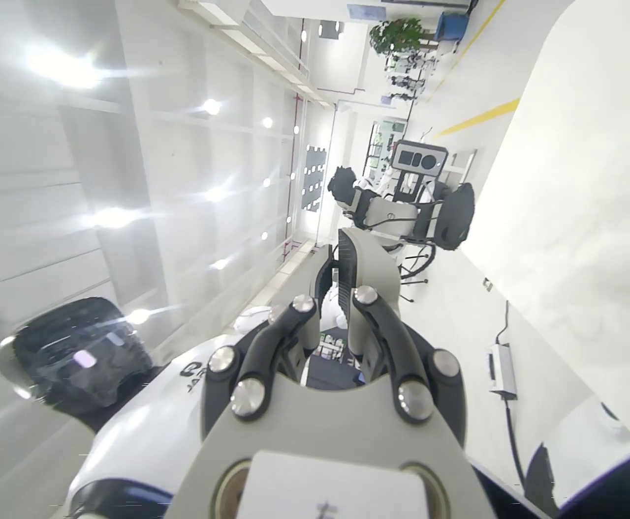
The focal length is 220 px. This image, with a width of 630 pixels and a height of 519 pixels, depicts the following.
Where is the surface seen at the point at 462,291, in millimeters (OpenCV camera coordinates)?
(1188, 453, 2009)

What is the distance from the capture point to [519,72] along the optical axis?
2015 millimetres

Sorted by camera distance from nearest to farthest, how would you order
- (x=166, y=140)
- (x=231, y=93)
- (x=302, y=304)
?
(x=302, y=304), (x=166, y=140), (x=231, y=93)

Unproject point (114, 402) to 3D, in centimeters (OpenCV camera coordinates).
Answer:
(-41.7, 30.5, 41.7)

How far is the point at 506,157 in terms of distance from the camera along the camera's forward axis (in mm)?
568

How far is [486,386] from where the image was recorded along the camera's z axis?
1403 millimetres

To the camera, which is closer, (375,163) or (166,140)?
(166,140)

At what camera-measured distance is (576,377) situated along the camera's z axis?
0.887m

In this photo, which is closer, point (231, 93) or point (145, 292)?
point (145, 292)

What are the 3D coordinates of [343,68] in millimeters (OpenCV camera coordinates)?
(309, -5405, 6771)

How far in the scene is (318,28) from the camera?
639.5 centimetres

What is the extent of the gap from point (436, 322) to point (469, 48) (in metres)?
4.490

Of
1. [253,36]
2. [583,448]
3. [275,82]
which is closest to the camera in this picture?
[583,448]

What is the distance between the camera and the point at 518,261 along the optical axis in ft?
1.416

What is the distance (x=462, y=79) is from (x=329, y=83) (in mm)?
4913

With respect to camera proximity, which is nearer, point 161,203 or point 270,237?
point 161,203

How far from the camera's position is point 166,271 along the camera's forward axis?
172.47 inches

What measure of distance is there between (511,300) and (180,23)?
6.004 meters

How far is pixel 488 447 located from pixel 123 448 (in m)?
1.747

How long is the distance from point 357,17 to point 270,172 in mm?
4124

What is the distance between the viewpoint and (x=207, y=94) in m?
4.507

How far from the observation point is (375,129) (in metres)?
7.199

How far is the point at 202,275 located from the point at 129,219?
188.0cm
